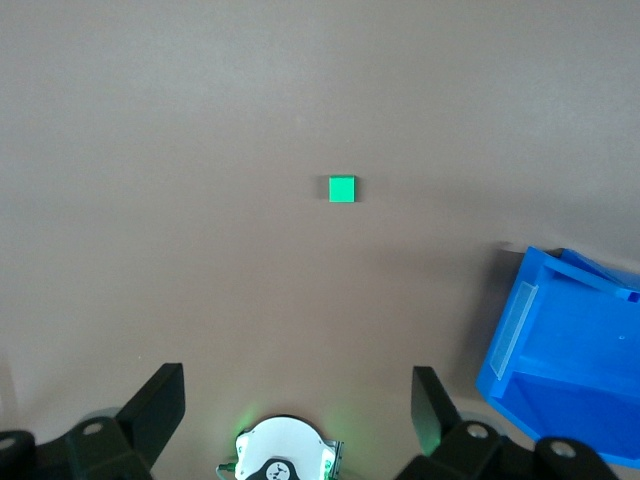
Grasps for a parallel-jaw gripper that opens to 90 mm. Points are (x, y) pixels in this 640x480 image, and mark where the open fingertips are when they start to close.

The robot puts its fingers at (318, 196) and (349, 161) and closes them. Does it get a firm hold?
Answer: No

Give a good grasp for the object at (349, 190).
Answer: [[324, 188], [361, 187]]

